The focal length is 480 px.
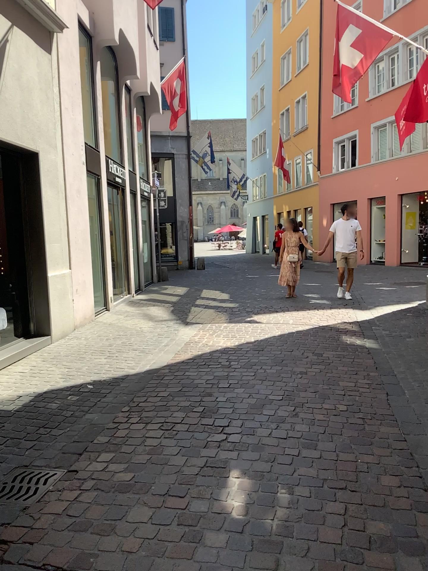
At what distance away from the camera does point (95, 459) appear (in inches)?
115

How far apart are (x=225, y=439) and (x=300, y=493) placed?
749 mm

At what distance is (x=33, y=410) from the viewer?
3.73 m

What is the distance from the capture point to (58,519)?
2307mm

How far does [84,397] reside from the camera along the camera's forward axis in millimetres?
4023

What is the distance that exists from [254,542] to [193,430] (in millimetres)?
1235

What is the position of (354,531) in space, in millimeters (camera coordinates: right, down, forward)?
(631, 1117, 2152)

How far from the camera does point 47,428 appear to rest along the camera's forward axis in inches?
135

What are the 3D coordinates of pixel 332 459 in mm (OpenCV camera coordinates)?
(694, 1038, 2814)

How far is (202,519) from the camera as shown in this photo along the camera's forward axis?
2238 millimetres

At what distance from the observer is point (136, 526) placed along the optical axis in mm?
2211

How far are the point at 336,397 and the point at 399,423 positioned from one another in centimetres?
59

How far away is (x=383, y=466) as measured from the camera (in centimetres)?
274

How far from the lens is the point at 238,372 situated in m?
4.54

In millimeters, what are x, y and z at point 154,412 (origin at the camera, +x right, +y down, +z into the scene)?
(-465, 980, 3623)
